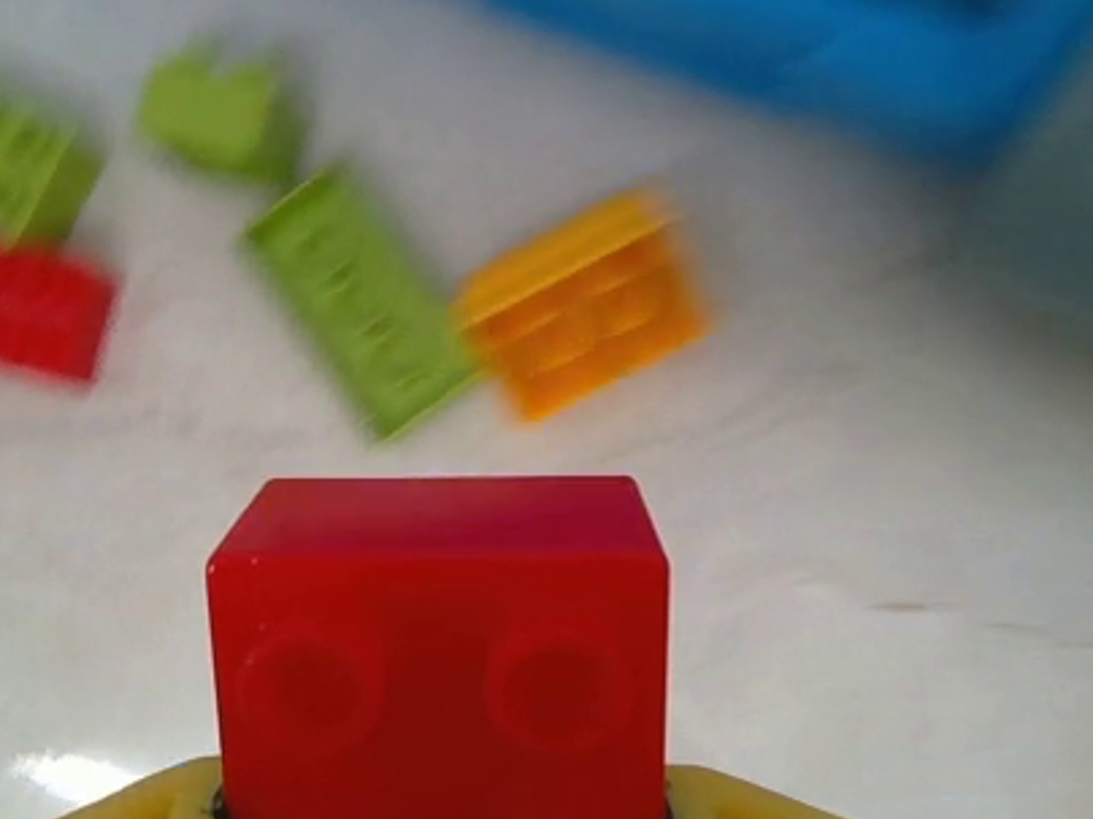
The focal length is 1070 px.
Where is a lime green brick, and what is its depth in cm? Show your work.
Location: (353, 285)
Edges: (289, 192), (434, 404)
Apparent size = √((434 − 289)² + (404 − 192)²) = 257 px
True size ≈ 6.2 cm
Depth = focal length × true size / apparent size = 1070 × 6.2 / 257 = 25.8 cm
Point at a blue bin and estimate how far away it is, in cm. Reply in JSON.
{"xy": [929, 55], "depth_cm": 18.8}
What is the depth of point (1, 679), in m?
0.274
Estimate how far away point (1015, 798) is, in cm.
22.8
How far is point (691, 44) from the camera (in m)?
0.216
